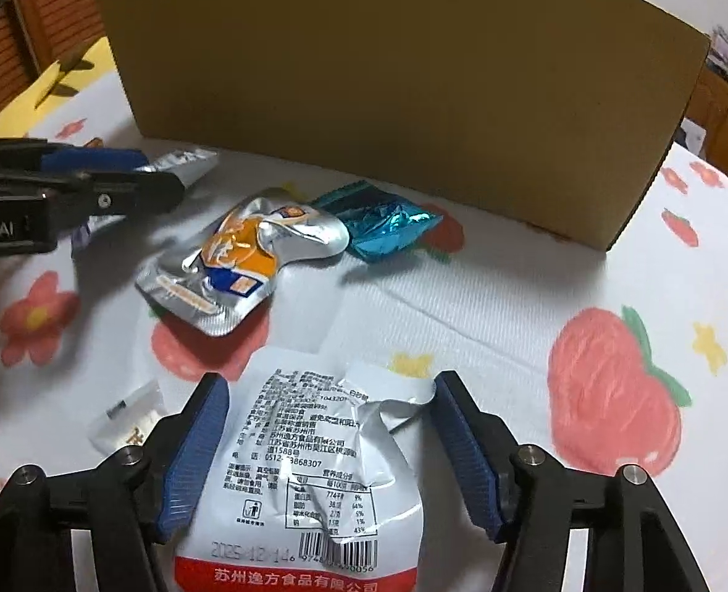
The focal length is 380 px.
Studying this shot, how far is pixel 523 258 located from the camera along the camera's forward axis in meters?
0.16

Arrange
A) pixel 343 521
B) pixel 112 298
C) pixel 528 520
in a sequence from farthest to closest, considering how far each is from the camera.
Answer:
pixel 112 298
pixel 343 521
pixel 528 520

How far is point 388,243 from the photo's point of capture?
14.5cm

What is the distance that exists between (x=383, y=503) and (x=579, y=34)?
15.8cm

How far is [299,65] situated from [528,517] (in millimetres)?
177

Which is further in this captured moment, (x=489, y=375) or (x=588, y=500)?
(x=489, y=375)

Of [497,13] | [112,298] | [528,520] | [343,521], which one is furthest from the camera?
[112,298]

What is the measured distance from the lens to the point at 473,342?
13.7cm

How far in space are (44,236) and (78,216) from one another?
2.3cm

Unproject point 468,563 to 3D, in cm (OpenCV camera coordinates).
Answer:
(3.4, 8.1, 9.2)

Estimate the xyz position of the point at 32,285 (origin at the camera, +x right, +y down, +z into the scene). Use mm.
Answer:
(-170, -4, 141)

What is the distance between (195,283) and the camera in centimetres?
13.5

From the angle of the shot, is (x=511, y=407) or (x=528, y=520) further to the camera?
(x=511, y=407)

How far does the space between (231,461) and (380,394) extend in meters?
0.05

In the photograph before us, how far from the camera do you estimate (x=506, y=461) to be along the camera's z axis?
74 mm

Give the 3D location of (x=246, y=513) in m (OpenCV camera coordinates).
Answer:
(-0.027, 0.053, 0.077)

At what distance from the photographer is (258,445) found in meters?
0.09

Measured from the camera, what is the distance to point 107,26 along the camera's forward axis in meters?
0.14

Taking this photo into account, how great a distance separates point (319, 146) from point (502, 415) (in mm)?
150

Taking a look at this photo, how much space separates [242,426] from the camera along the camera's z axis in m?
0.10

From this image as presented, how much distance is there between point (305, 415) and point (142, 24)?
8.21 inches

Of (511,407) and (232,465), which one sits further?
(511,407)

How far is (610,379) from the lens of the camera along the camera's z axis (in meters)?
0.13
